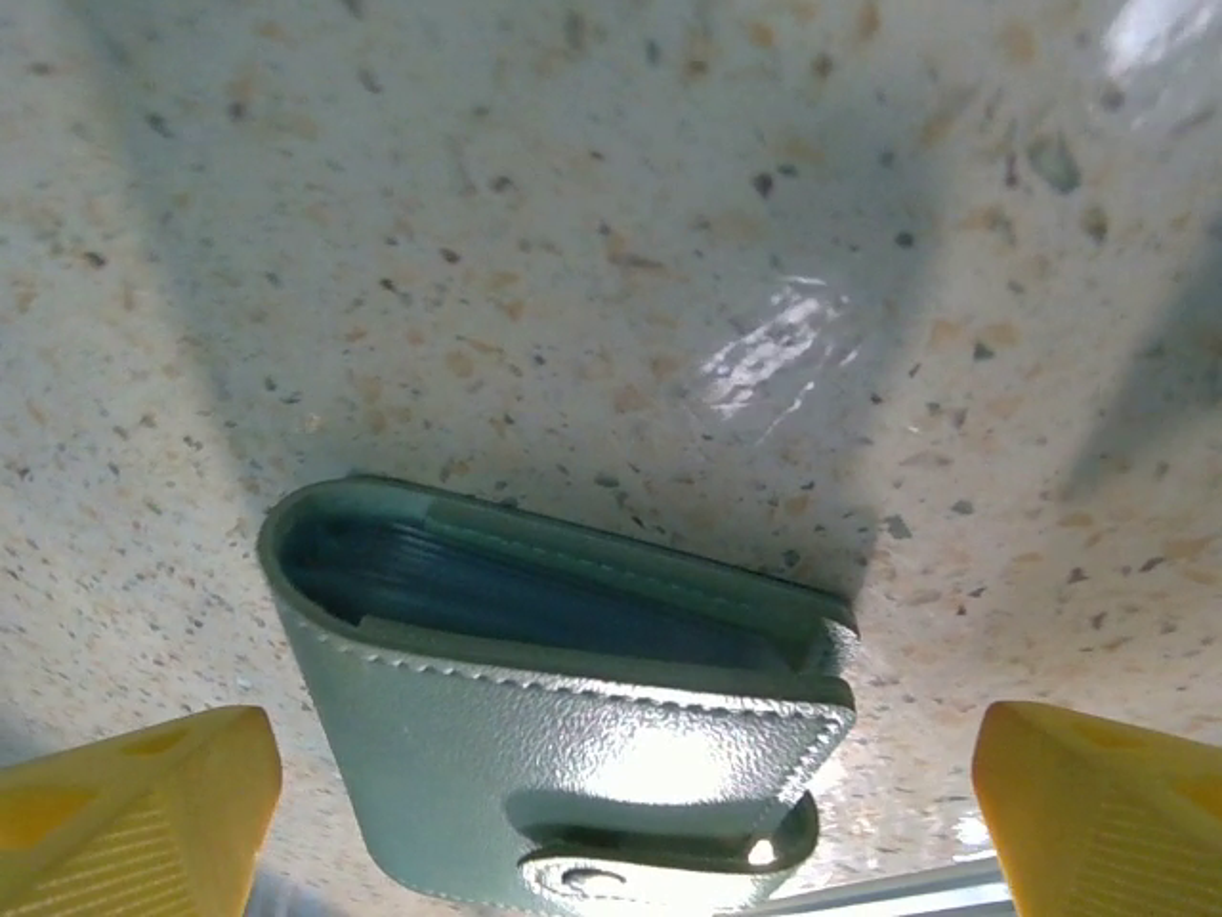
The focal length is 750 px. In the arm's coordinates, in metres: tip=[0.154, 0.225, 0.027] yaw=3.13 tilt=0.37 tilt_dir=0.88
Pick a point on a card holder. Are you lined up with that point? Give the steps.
Card holder: at (575, 746)
Going straight down, the gripper lands at: (624, 743)
Offset right in the image ≈ -0.007 m
Offset up in the image ≈ -0.002 m
Image right, in the arm's axes = (cos(yaw), sin(yaw)) = (cos(3.13), sin(3.13)) = (-1.000, 0.012)
Image up, in the arm's axes = (-sin(yaw), cos(yaw)) = (-0.012, -1.000)
Move = offset right × image right + offset up × image up = -0.007 × (-1.000, 0.012) + (-0.002) × (-0.012, -1.000) = (0.007, 0.002) m
Target = tip + move = (0.154, 0.225) + (0.007, 0.002) = (0.161, 0.227) m
Length of the move = √(0.007² + 0.002²) = 0.007 m
Lined up (within 0.02 m)? 0.007 < 0.02, so yes
